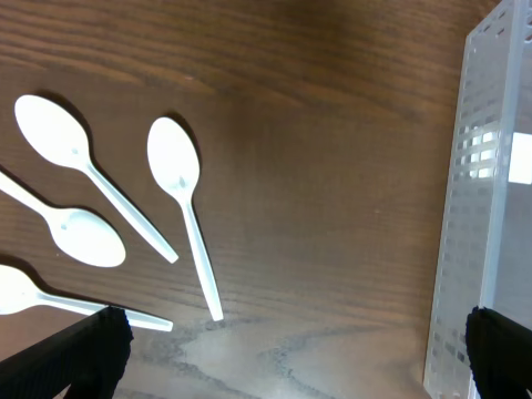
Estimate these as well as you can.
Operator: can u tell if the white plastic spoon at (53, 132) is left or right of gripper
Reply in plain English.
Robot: My answer: left.
